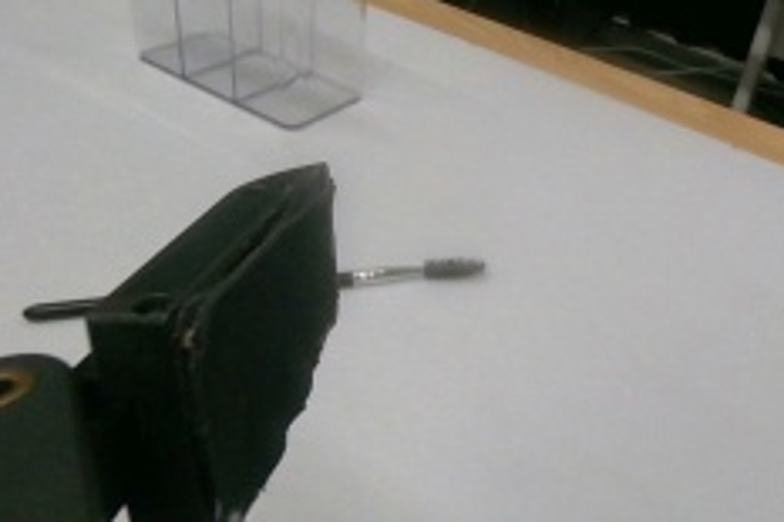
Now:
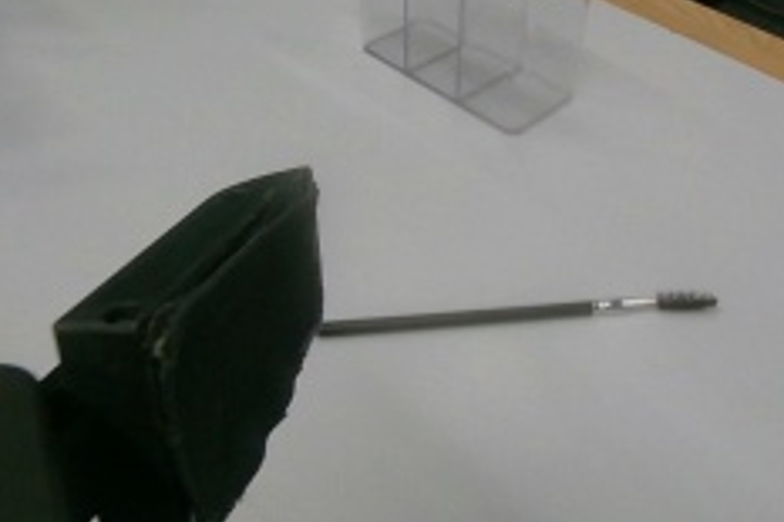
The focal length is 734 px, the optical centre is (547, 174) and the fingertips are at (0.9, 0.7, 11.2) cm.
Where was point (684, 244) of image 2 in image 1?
[462, 220]
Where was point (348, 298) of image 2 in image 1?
[89, 278]
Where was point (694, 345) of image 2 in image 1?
[462, 312]
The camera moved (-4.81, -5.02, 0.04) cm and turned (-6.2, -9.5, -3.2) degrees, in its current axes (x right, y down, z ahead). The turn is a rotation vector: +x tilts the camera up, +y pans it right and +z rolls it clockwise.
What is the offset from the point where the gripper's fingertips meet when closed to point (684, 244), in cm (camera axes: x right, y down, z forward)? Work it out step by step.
Match in image 1: (462, 220)
Lens distortion: small
Without the rotation = (462, 220) rotated by (6.2, 9.5, 3.2) degrees = (584, 139)
Parallax in y = 139 - 244 = -105 px
Pixels from centre = 139 - 174 = -35 px
Depth = (focal length * move down - pixels from centre * move ahead) / parallax = (734 * (-5.02) - (-35) * 0.04) / (-105) = (-3684.68 - (-1.4)) / (-105) = -3683.28 / (-105) = 35.1 cm
Right of the camera = (x - centre x) * depth / focal length = (684 - 547) * 35.1 / 734 = 6.6 cm
Down from the camera = (y - centre y) * depth / focal length = (244 - 174) * 35.1 / 734 = 3.3 cm
Offset = (right, down, depth) - fingertips = (6.6, 3.3, 35.1) - (0.9, 0.7, 11.2) = (5.7, 2.6, 23.9) cm
Between the fingers? no
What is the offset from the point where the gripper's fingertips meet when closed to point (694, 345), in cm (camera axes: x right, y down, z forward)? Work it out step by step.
Match in image 1: (462, 312)
Lens distortion: small
Without the rotation = (462, 312) rotated by (6.2, 9.5, 3.2) degrees = (579, 229)
Parallax in y = 229 - 345 = -116 px
Pixels from centre = 229 - 174 = 55 px
Depth = (focal length * move down - pixels from centre * move ahead) / parallax = (734 * (-5.02) - 55 * 0.04) / (-116) = (-3684.68 - 2.2) / (-116) = -3686.88 / (-116) = 31.8 cm
Right of the camera = (x - centre x) * depth / focal length = (694 - 547) * 31.8 / 734 = 6.4 cm
Down from the camera = (y - centre y) * depth / focal length = (345 - 174) * 31.8 / 734 = 7.4 cm
Offset = (right, down, depth) - fingertips = (6.4, 7.4, 31.8) - (0.9, 0.7, 11.2) = (5.5, 6.7, 20.6) cm
Between the fingers? no
